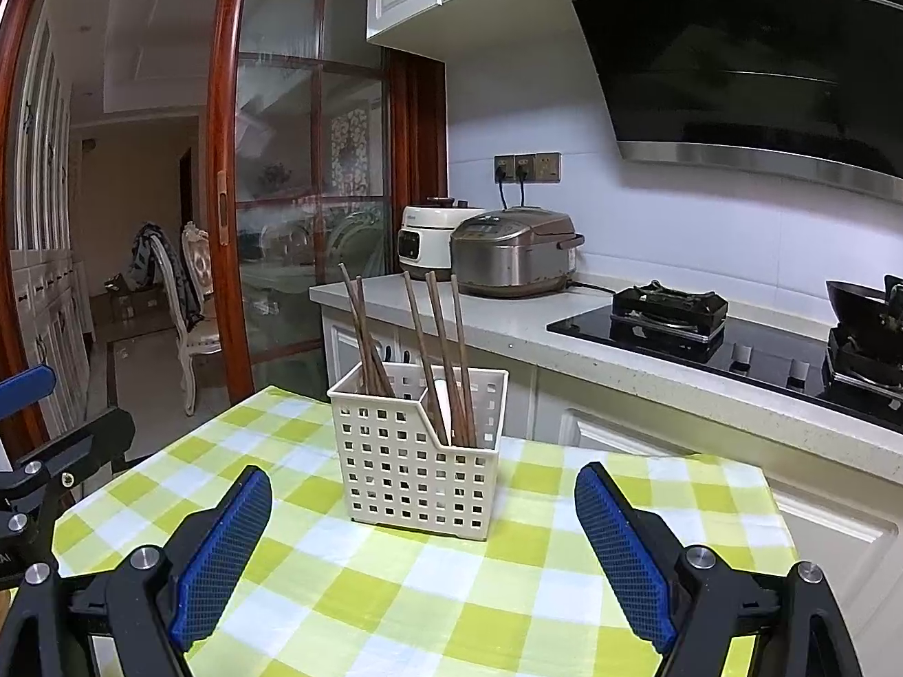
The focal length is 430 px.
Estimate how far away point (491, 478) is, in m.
0.351
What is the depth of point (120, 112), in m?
3.106
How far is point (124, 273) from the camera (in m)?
4.369
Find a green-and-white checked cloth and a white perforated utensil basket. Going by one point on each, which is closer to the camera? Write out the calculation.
Green-and-white checked cloth: at (369, 660), depth ≈ 25.5 cm
White perforated utensil basket: at (404, 479), depth ≈ 37.3 cm
Compare the depths: 25.5 < 37.3
Answer: green-and-white checked cloth
